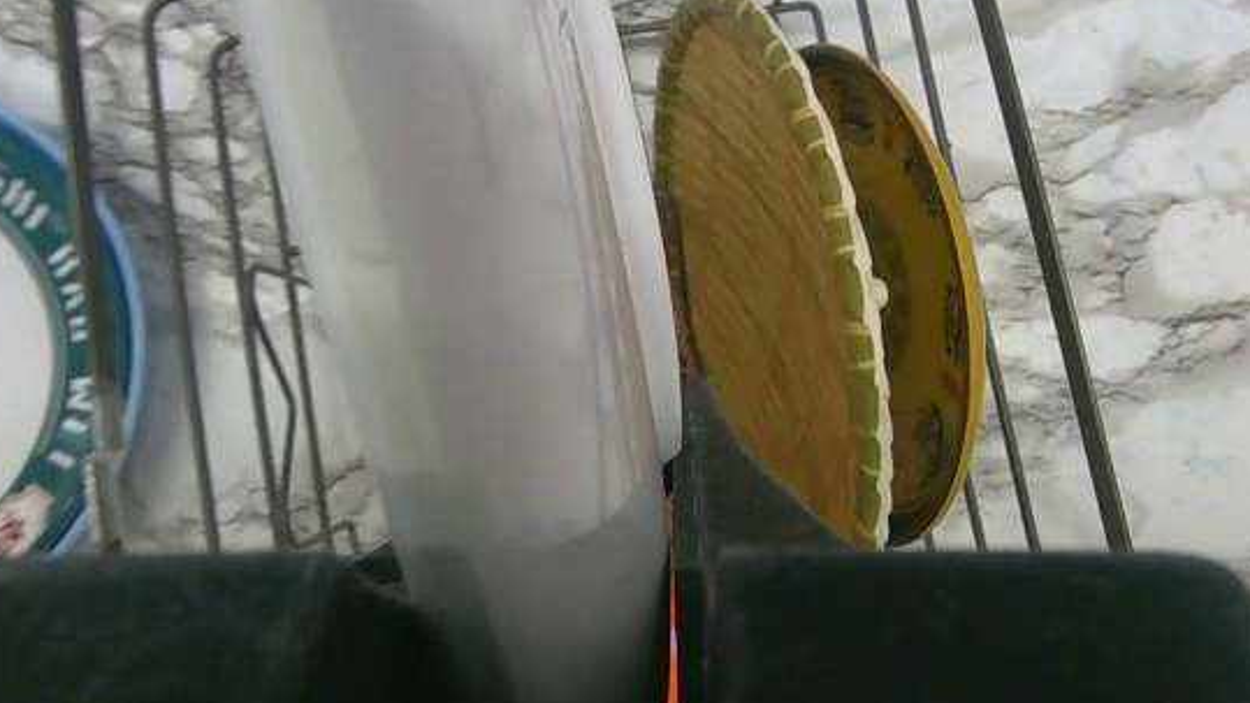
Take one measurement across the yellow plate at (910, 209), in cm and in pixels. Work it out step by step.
True size: about 11.3 cm
Edges: (870, 64), (952, 502)
Size in pixels = sqrt((952 - 870)^2 + (502 - 64)^2) = 446 px
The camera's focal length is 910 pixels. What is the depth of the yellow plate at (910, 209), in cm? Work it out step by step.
Depth = focal length * true size / size in pixels = 910 * 11.3 / 446 = 23.1 cm
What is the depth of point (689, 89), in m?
0.282
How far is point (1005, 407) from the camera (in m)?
0.348
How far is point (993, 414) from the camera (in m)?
0.356
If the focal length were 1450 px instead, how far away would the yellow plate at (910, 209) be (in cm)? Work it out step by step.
Depth = focal length * true size / size in pixels = 1450 * 11.3 / 446 = 36.7 cm
